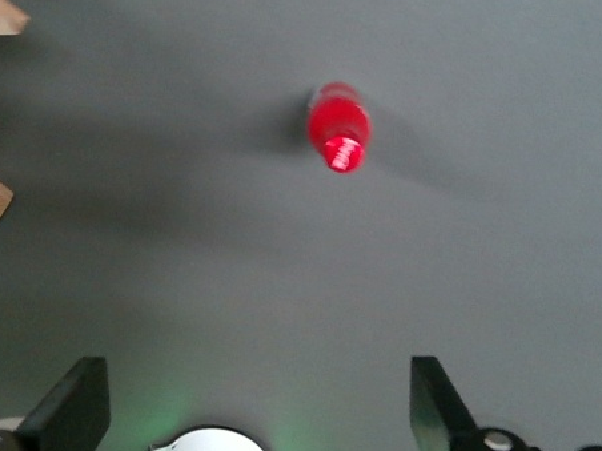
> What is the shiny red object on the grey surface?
A red bottle
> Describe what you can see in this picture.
A red bottle stands on a plain grey surface, with dark gripper fingers and a rounded white object at the bottom edge and bits of light brown, wood-like objects at the left edge.
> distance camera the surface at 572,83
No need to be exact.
roughly 51 cm
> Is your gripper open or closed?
Your gripper is open.
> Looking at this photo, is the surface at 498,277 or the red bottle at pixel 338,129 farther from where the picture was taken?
the surface at 498,277
